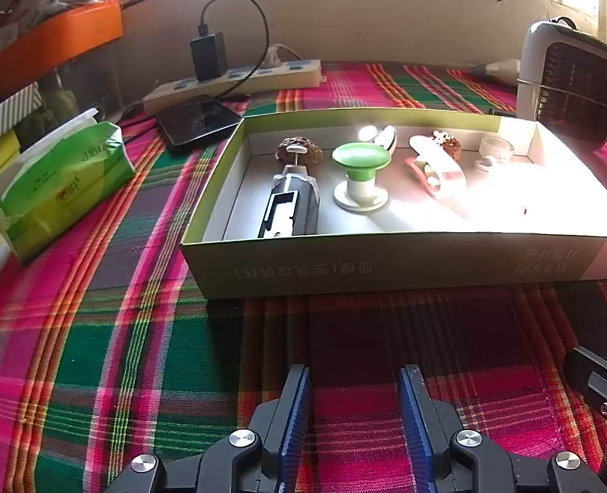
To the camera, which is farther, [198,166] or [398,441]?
[198,166]

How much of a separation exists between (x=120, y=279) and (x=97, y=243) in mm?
55

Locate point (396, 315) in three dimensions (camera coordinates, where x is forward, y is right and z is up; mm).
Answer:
(141, 41, -30)

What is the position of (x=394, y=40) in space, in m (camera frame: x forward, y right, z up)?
(0.491, 0.141, 0.369)

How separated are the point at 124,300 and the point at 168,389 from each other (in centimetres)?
6.7

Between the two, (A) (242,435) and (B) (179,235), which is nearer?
(A) (242,435)

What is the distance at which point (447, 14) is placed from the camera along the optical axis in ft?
1.45

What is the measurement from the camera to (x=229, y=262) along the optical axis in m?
0.14

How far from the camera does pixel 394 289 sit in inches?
5.83

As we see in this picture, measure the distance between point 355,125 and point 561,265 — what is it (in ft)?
0.57

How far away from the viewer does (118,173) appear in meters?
0.25

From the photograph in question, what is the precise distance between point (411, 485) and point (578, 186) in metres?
0.22

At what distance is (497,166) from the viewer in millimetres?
215

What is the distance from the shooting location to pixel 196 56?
39.4 cm

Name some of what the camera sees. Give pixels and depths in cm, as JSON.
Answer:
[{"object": "pink clip", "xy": [436, 172], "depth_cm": 18.7}, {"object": "green knob", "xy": [360, 161], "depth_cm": 17.9}]

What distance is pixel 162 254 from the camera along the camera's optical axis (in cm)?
19.0

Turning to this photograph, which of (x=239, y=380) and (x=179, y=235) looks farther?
(x=179, y=235)

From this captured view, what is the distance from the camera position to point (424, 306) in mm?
142
